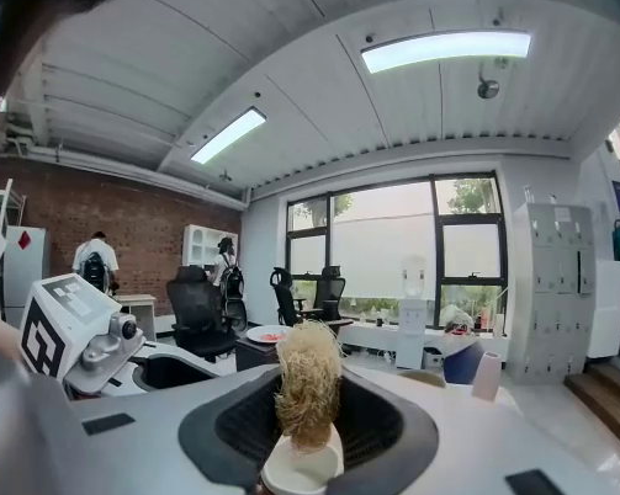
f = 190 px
camera depth of the spot at pixel (149, 286): 2.3 m
nearer item, the spot at pixel (152, 173) vs the spot at pixel (196, 326): The spot at pixel (196, 326)
the brush near (308, 372) / the spot at pixel (434, 205) distance: 3.0 m
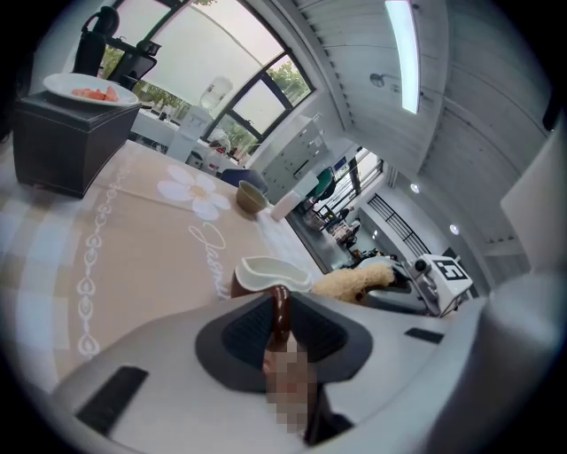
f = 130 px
camera depth of the spot at pixel (398, 249): 3.7 m
nearer item, the spot at pixel (214, 154) vs the spot at pixel (303, 229): The spot at pixel (214, 154)
the spot at pixel (303, 229) / the spot at pixel (239, 237) distance: 2.9 m
